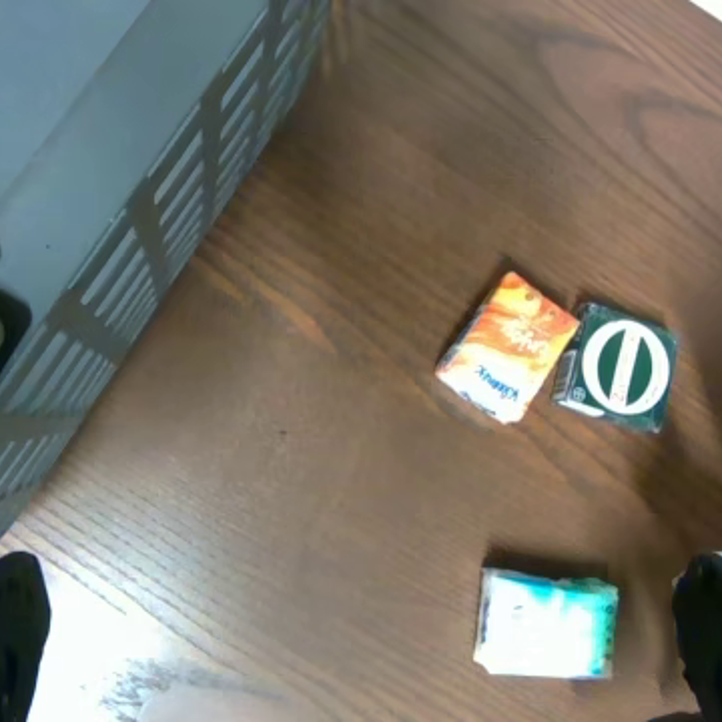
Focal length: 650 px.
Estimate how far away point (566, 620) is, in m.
0.354
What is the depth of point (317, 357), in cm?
38.4
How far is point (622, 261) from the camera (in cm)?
42.5
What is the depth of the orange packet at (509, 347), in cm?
38.2
